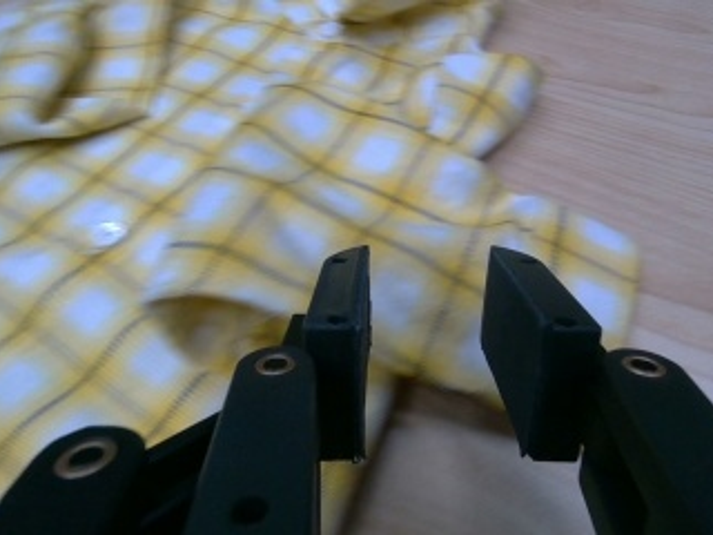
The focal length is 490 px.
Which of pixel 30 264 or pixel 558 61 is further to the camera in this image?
pixel 558 61

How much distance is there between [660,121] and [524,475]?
0.160m

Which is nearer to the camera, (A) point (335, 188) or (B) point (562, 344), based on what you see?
(B) point (562, 344)

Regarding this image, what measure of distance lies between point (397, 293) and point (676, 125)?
0.143 meters

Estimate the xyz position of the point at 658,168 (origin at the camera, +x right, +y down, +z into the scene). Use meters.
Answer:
(0.117, -0.038, 0.181)

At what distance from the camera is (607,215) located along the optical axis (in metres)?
0.171

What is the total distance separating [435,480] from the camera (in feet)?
0.414

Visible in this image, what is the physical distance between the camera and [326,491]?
0.123m

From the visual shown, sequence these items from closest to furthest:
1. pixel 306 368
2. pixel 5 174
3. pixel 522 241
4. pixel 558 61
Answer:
pixel 306 368 < pixel 522 241 < pixel 5 174 < pixel 558 61

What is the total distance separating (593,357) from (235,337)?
0.351 ft

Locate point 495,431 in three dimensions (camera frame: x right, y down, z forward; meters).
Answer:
(0.039, 0.045, 0.132)

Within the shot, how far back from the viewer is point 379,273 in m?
0.156

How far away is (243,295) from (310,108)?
9.0cm

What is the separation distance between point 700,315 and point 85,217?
0.216 meters

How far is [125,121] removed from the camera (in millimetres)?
219

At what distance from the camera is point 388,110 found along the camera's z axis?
0.203 m

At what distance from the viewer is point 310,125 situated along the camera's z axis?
188 millimetres

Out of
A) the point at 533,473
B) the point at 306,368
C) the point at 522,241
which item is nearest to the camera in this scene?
the point at 306,368

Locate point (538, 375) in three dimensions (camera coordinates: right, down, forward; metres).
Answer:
(0.028, 0.017, 0.074)

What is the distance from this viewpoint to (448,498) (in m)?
0.124

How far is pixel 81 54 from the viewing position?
242mm

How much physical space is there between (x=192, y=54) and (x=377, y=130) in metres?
0.117

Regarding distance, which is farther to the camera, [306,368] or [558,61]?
[558,61]
